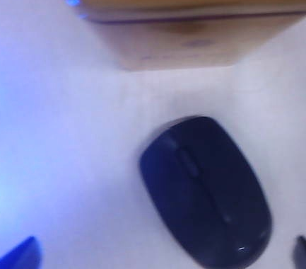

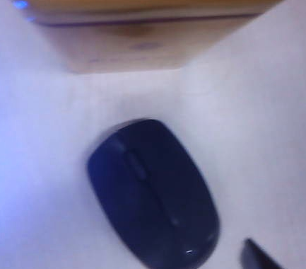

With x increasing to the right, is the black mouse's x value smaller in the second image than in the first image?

yes

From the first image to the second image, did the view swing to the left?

no

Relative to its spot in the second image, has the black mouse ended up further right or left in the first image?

right

